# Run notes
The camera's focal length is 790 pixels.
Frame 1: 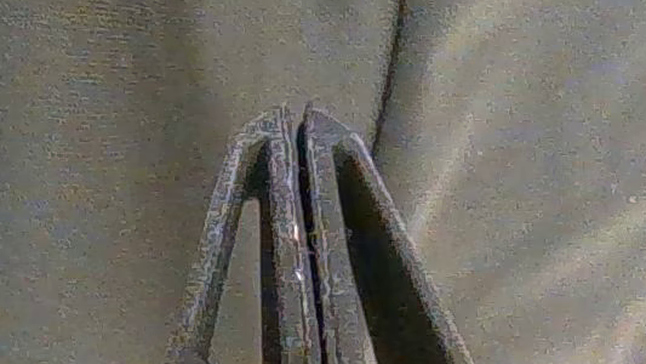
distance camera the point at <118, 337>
about 199 mm

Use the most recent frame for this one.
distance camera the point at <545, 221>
about 284 mm

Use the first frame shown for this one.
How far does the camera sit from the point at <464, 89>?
about 236 mm

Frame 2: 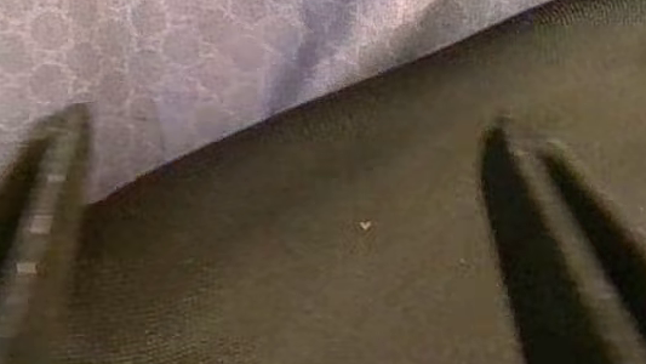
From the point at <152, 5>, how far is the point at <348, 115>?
about 39 mm

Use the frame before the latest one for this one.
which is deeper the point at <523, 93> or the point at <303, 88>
the point at <523, 93>

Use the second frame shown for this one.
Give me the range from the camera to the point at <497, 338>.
about 170 mm

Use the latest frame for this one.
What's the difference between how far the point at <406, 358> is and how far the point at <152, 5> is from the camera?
about 25 mm

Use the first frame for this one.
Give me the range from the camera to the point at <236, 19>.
about 192 mm

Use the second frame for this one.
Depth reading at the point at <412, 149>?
about 144 mm

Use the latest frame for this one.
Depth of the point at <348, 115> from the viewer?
about 139 mm

